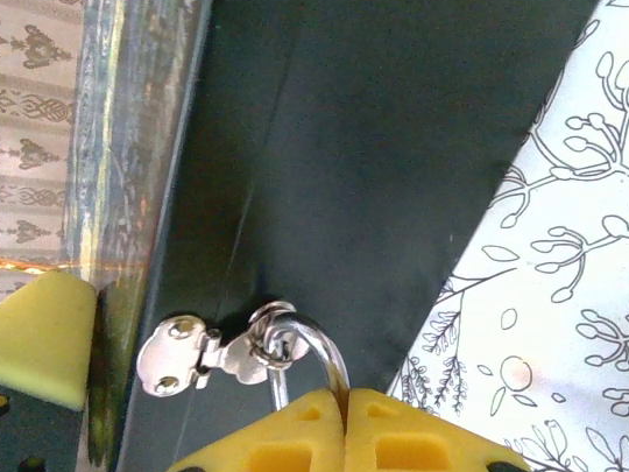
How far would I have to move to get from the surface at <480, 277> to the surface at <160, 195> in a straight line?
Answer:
Roughly 8.7 centimeters.
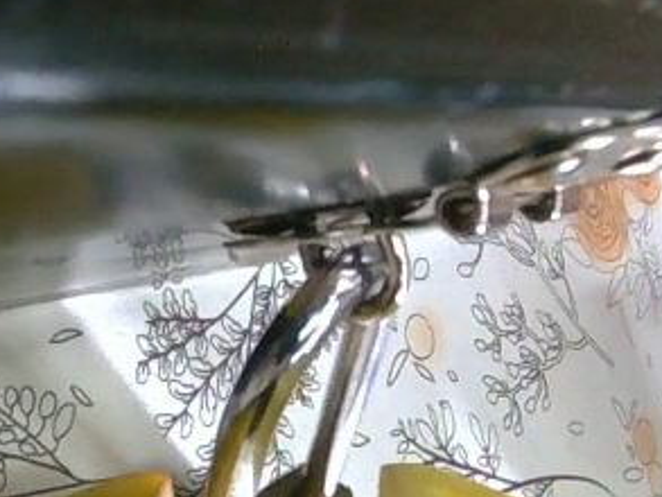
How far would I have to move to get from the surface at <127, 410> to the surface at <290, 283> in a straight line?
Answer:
Roughly 4.0 centimeters.
